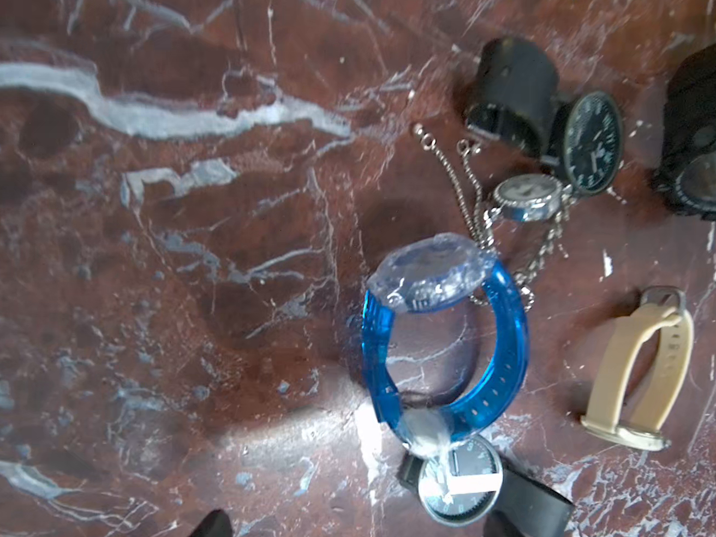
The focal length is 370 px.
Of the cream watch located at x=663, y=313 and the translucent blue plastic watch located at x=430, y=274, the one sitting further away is the cream watch.
